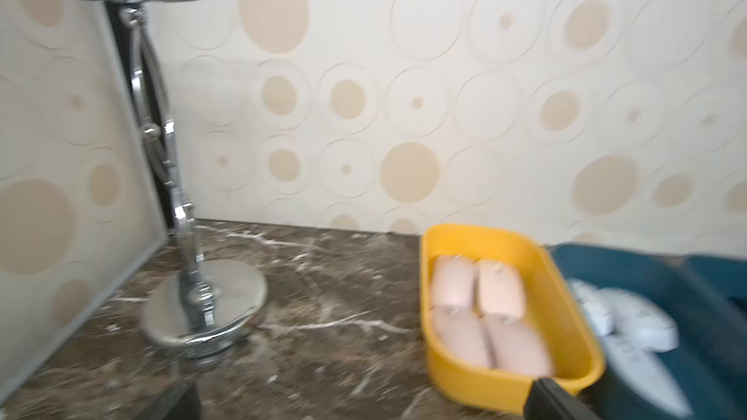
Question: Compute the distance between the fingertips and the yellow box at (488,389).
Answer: 25 cm

